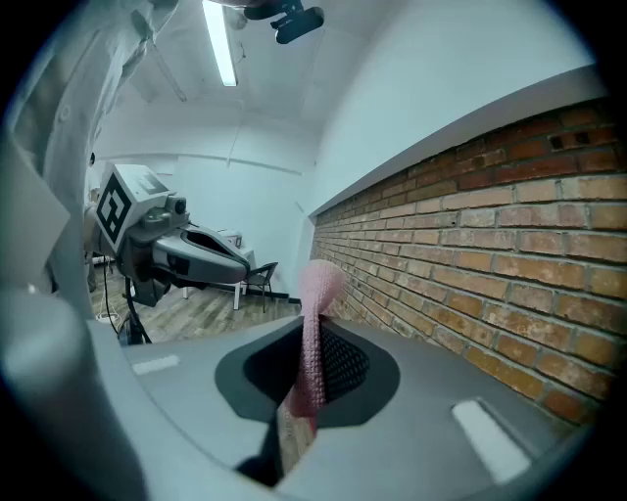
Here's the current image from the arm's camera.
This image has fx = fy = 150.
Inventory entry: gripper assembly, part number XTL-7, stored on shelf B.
1. What's the depth of the spot at pixel column 412, row 202 in this frame? Answer in a sentence.
In this image, the depth of the spot at pixel column 412, row 202 is roughly 0.54m.
2. Tell me the distance from the viewpoint to the spot at pixel column 274, row 114. Answer in a sentence.
From the lens, the spot at pixel column 274, row 114 is about 2.13m away.
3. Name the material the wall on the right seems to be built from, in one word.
Brick
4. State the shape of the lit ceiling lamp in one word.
Rectangular
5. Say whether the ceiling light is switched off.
No, it's on.
6. Compute the depth of the spot seen at column 315, row 324 in camera coordinates. Answer in a sentence.
From where the picture was taken, the spot seen at column 315, row 324 is about 0.09m away.
7. Is the spot at pixel column 243, row 192 out past 4m from the camera?
No
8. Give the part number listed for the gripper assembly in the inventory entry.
The gripper assembly's part number is XTL-7.
